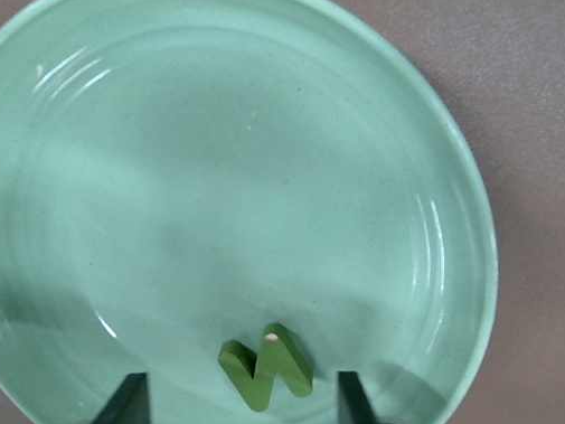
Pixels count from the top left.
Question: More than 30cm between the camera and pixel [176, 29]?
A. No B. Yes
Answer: A

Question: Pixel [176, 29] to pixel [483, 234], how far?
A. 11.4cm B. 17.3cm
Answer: A

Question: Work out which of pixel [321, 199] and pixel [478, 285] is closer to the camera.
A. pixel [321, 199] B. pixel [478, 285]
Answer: B

